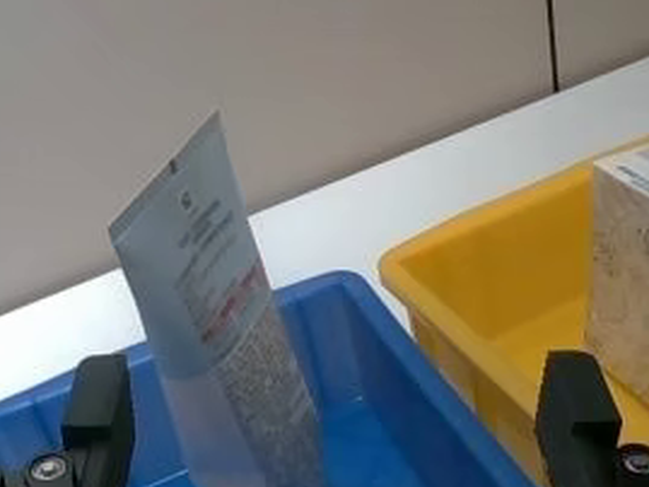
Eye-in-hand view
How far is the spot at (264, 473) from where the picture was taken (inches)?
12.3 inches
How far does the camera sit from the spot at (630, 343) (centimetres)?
38.5 centimetres
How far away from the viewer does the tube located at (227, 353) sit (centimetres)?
29.1 centimetres
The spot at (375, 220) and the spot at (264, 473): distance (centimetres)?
26.4 centimetres
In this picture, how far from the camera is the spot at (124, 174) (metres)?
0.544 metres
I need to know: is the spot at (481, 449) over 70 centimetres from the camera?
no
